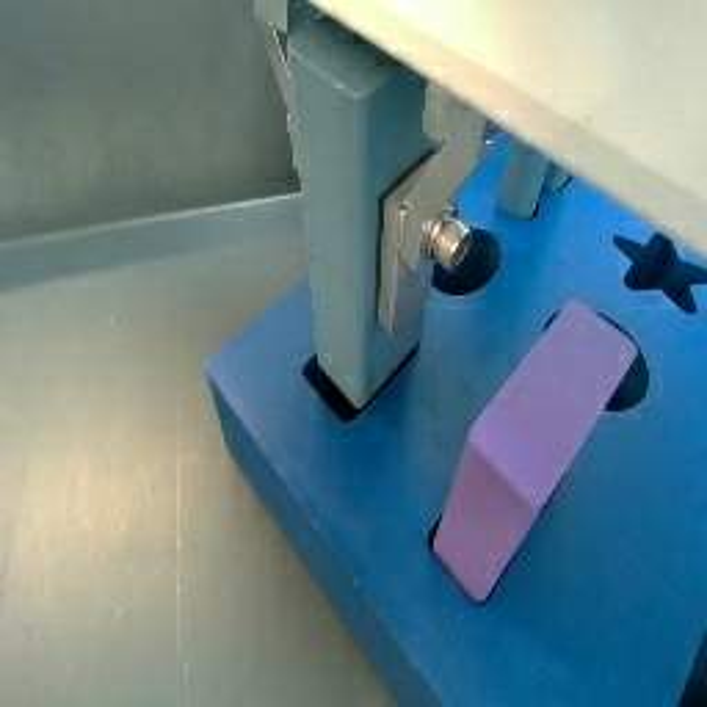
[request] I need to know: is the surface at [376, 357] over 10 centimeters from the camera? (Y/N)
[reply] Y
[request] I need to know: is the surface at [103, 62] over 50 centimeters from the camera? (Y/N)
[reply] N
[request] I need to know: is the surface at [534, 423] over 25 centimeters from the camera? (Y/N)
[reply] N
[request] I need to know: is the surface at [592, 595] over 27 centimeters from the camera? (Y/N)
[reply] N
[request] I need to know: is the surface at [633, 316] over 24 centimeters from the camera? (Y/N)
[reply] N
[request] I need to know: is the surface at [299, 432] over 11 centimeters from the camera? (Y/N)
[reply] Y
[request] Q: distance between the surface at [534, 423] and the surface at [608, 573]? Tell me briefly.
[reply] Just about 6.4 centimeters.
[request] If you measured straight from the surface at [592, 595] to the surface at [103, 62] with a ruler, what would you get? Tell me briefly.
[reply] I get 31.2 centimeters.
